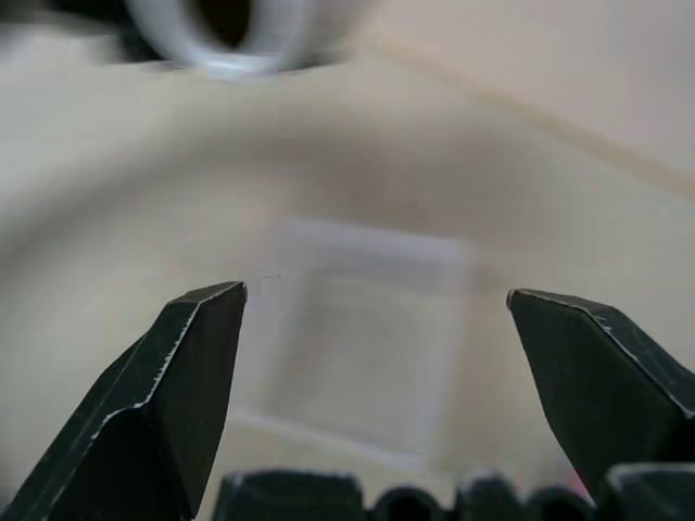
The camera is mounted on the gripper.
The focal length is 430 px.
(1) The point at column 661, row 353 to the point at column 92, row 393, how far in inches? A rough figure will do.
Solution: 3
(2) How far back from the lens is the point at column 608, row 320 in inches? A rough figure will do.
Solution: 3
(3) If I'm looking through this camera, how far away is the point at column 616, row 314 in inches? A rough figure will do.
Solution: 3
